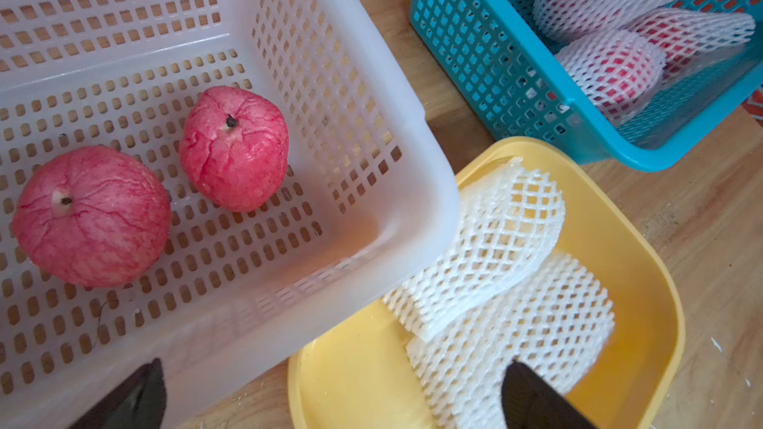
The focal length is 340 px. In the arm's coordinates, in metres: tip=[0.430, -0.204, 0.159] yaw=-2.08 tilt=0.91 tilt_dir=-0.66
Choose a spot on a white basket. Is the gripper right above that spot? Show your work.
White basket: pixel (13, 63)
Going straight down, the gripper lands at: (303, 368)
Gap right in the image ~ -0.199 m
Gap up in the image ~ 0.173 m
Image right, in the arm's axes = (cos(yaw), sin(yaw)) = (cos(-2.08), sin(-2.08)) = (-0.487, -0.873)
Image up, in the arm's axes = (-sin(yaw), cos(yaw)) = (0.873, -0.487)
Move = gap right * image right + gap up * image up = -0.199 * (-0.487, -0.873) + 0.173 * (0.873, -0.487) = (0.248, 0.089) m
Target = tip + move = (0.430, -0.204) + (0.248, 0.089) = (0.678, -0.115) m
Length of the move = sqrt(0.248**2 + 0.089**2) = 0.263 m
Lined up (within 0.02 m)? 0.263 >= 0.02, so no
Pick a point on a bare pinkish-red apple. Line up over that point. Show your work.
Bare pinkish-red apple: pixel (91, 221)
Going straight down, the gripper lands at: (303, 368)
Gap right in the image ~ -0.105 m
Gap up in the image ~ 0.061 m
Image right, in the arm's axes = (cos(yaw), sin(yaw)) = (cos(-2.08), sin(-2.08)) = (-0.487, -0.873)
Image up, in the arm's axes = (-sin(yaw), cos(yaw)) = (0.873, -0.487)
Move = gap right * image right + gap up * image up = -0.105 * (-0.487, -0.873) + 0.061 * (0.873, -0.487) = (0.104, 0.062) m
Target = tip + move = (0.430, -0.204) + (0.104, 0.062) = (0.534, -0.142) m
Length of the move = sqrt(0.104**2 + 0.062**2) = 0.121 m
Lined up before the move (within 0.02 m)? 0.121 >= 0.02, so no
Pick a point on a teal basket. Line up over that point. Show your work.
Teal basket: pixel (475, 23)
Going straight down, the gripper lands at: (303, 368)
Gap right in the image ~ 0.127 m
Gap up in the image ~ 0.230 m
Image right, in the arm's axes = (cos(yaw), sin(yaw)) = (cos(-2.08), sin(-2.08)) = (-0.487, -0.873)
Image up, in the arm's axes = (-sin(yaw), cos(yaw)) = (0.873, -0.487)
Move = gap right * image right + gap up * image up = 0.127 * (-0.487, -0.873) + 0.230 * (0.873, -0.487) = (0.139, -0.223) m
Target = tip + move = (0.430, -0.204) + (0.139, -0.223) = (0.569, -0.427) m
Length of the move = sqrt(0.139**2 + (-0.223)**2) = 0.263 m
Lined up before the move (within 0.02 m)? 0.263 >= 0.02, so no
